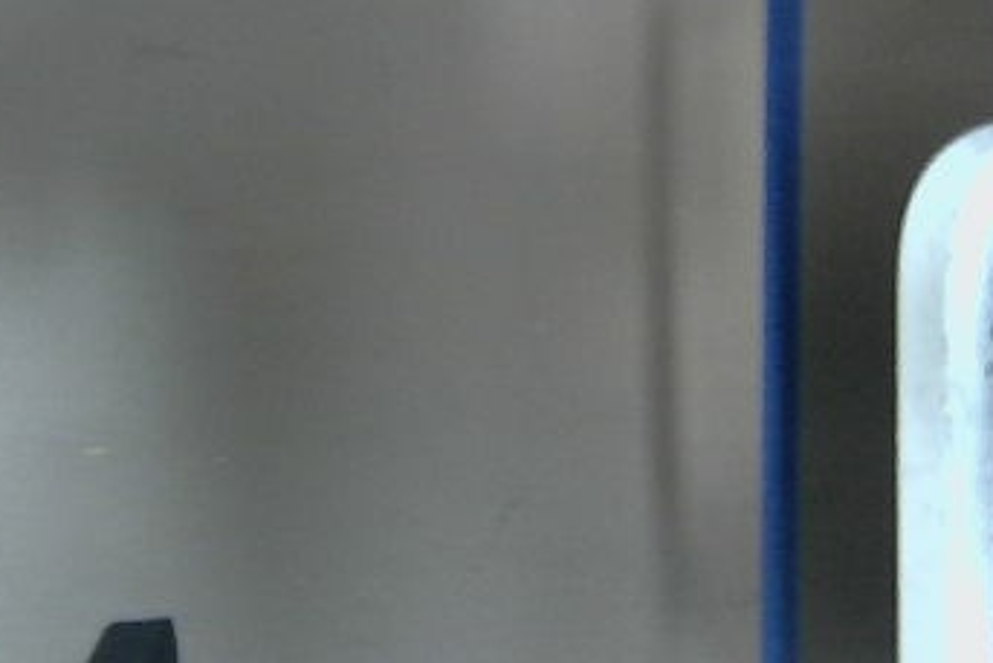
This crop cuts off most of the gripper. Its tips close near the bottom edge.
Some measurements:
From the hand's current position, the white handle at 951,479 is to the right.
